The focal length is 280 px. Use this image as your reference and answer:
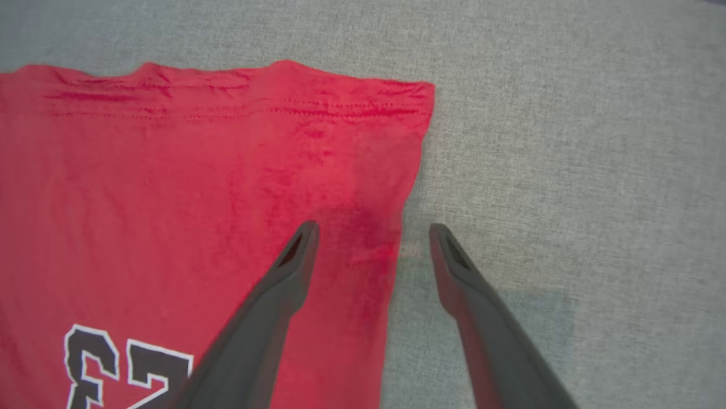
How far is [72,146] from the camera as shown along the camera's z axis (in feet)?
0.480

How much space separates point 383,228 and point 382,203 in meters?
0.012

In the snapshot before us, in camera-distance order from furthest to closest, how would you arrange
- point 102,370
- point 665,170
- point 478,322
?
point 102,370
point 665,170
point 478,322

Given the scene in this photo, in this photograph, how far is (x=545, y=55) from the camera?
13.4 centimetres

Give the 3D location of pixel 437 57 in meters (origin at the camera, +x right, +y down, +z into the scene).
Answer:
(0.037, -0.073, 0.137)

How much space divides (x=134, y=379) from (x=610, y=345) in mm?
251

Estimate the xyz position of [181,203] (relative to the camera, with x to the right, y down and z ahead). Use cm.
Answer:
(-9.4, 0.0, 14.3)

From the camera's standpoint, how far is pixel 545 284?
13.2cm

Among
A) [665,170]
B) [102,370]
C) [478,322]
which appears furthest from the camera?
[102,370]

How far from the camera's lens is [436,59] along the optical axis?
13.7 centimetres

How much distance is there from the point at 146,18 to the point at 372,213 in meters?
0.165

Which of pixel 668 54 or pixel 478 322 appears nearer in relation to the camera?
pixel 478 322

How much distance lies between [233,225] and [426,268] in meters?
0.099

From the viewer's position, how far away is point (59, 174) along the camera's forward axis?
0.147 meters

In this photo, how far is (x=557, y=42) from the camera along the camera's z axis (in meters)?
0.135

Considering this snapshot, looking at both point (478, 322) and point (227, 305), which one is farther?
point (227, 305)

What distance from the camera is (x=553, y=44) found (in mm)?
135

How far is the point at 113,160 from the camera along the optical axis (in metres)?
0.145

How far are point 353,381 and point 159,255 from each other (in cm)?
11.9

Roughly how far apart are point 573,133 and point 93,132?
249 millimetres

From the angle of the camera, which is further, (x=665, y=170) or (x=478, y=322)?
(x=665, y=170)

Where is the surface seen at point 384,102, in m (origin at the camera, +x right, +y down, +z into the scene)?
(0.011, -0.050, 0.137)

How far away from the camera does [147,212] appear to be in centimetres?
14.3
